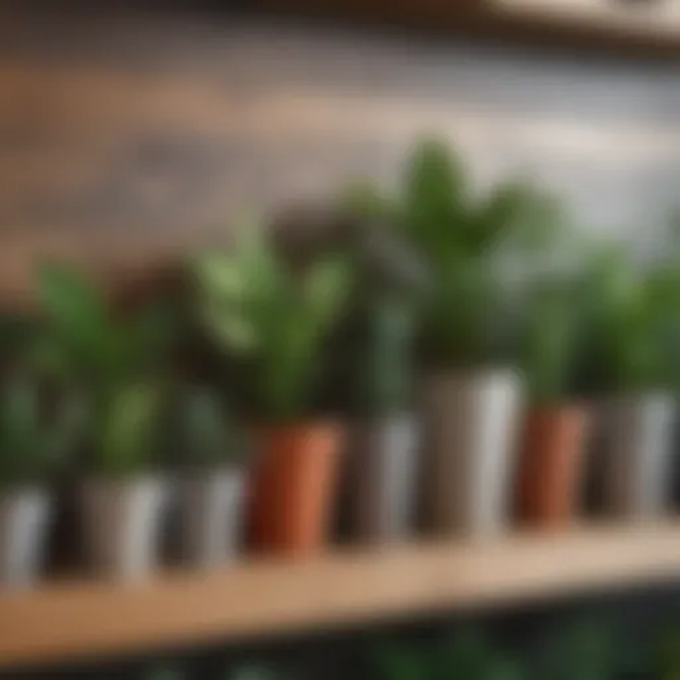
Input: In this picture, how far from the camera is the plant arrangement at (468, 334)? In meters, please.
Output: 1.93
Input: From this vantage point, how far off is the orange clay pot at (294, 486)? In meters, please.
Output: 1.84
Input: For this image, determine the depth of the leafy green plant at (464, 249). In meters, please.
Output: 1.94
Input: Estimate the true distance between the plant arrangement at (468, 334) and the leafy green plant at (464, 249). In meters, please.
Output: 0.07
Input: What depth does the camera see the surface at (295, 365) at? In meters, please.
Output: 1.84
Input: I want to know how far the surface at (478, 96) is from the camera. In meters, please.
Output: 2.09
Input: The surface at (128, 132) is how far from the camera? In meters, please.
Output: 1.90
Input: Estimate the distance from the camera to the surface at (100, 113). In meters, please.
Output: 1.89
